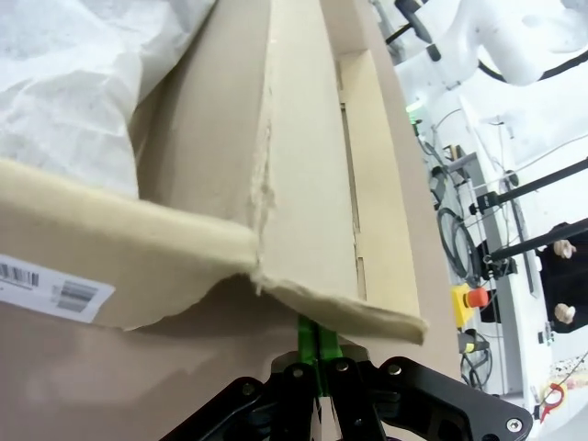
1. please estimate depth for the surface at (486, 281)
79.0 cm.
2. please estimate depth for the surface at (436, 267)
38.3 cm.
3. please estimate depth for the surface at (392, 167)
28.6 cm.
4. please estimate depth for the surface at (182, 407)
13.9 cm.
